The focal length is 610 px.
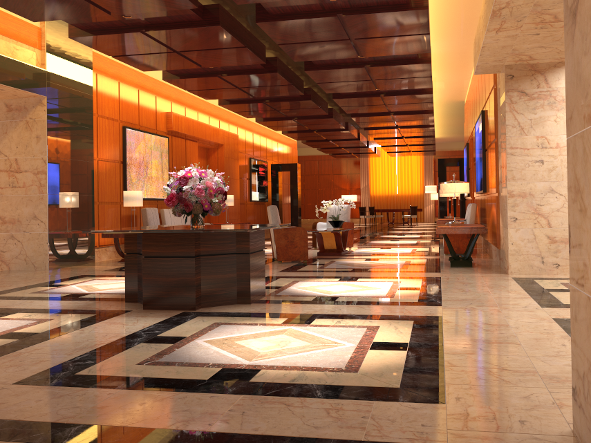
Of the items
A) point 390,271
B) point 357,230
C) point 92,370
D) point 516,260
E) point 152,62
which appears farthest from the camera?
point 357,230

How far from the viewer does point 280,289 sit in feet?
22.8

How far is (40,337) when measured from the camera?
462cm

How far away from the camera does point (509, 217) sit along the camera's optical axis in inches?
310

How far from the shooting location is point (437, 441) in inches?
95.3

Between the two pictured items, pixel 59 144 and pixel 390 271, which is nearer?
pixel 390 271

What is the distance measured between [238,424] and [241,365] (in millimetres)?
985

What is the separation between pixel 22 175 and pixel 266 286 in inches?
196

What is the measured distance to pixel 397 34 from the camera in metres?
8.29

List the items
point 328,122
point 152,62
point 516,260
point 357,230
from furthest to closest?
point 357,230, point 328,122, point 152,62, point 516,260

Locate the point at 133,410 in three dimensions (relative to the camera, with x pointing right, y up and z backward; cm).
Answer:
(-75, -88, -290)

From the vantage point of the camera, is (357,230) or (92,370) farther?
(357,230)

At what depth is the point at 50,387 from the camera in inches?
131

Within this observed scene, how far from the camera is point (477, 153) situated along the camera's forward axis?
39.0 feet

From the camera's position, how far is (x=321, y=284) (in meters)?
7.35

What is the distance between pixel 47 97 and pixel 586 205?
9.24 metres

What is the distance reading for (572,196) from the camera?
2395mm

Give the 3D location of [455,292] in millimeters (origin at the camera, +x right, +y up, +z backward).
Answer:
(1689, -748, -6428)

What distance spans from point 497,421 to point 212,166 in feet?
50.4

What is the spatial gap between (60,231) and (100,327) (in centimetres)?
563

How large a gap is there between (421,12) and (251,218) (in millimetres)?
13513

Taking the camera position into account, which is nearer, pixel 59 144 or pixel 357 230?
pixel 59 144

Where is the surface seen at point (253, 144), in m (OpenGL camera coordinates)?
(-1.42, 2.61, -20.63)
